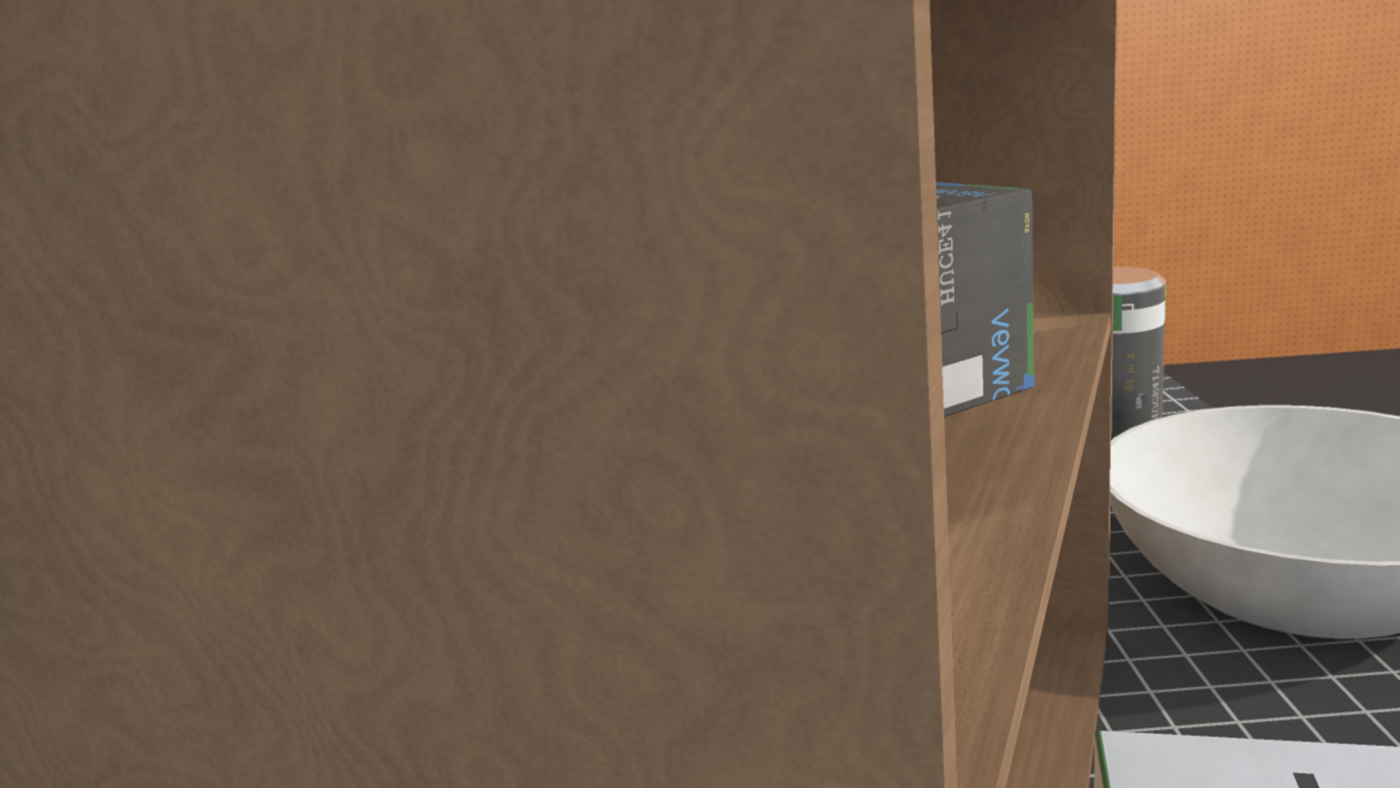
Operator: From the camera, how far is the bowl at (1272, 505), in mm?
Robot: 588 millimetres
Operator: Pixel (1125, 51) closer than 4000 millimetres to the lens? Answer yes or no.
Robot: yes
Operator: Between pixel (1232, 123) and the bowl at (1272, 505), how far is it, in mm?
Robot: 2709 millimetres
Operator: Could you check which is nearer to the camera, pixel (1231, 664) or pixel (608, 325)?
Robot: pixel (608, 325)
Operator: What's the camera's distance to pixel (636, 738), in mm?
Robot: 155 millimetres
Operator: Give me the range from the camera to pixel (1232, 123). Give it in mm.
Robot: 2924 millimetres
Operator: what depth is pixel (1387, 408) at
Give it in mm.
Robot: 2655 millimetres
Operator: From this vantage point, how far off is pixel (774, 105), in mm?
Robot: 118 millimetres
